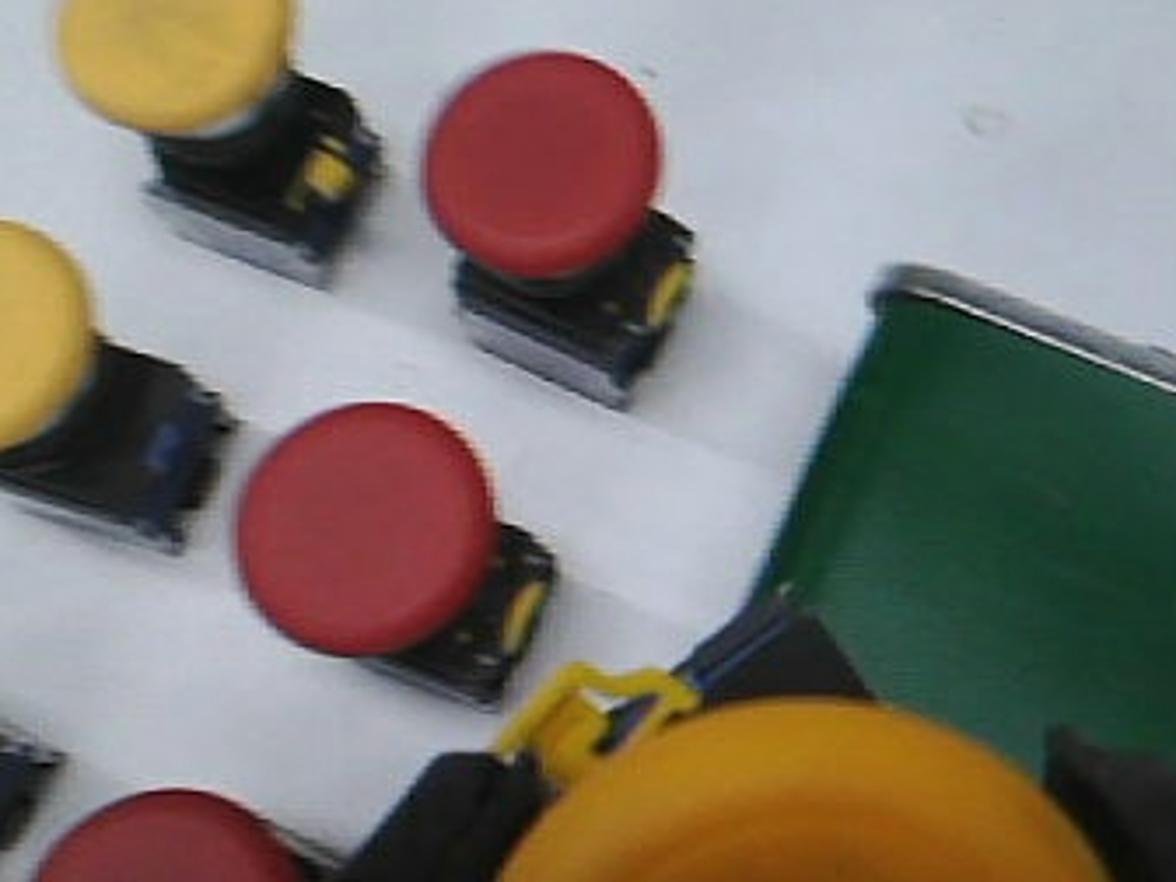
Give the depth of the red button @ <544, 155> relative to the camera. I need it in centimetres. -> about 26.9 cm
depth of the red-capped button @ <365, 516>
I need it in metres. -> about 0.253 m
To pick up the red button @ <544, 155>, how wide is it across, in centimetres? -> about 3.6 cm
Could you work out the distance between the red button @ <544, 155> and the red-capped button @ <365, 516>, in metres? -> about 0.063 m
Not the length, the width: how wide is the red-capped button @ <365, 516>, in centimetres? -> about 3.7 cm
